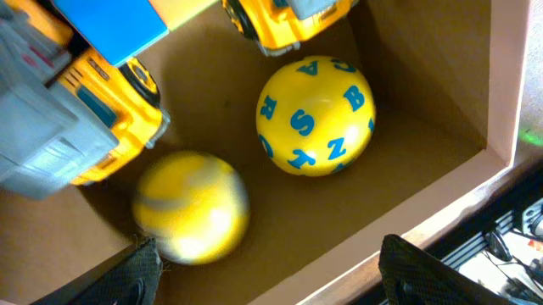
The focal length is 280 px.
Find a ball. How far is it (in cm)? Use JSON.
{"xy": [191, 206], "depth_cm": 13.4}
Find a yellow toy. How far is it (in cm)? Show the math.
Pixel: (316, 108)
Opposite edges: (257, 131), (373, 101)
Size in pixels = sqrt((373 - 257)^2 + (131 - 101)^2) = 120 px
Actual size ≈ 5.9 cm
Depth = focal length * actual size / size in pixels = 280 * 5.9 / 120 = 13.8 cm
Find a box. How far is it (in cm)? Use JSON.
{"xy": [434, 50], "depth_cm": 12.1}
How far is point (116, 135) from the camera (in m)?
0.106
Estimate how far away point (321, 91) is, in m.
0.127
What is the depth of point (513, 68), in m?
0.095
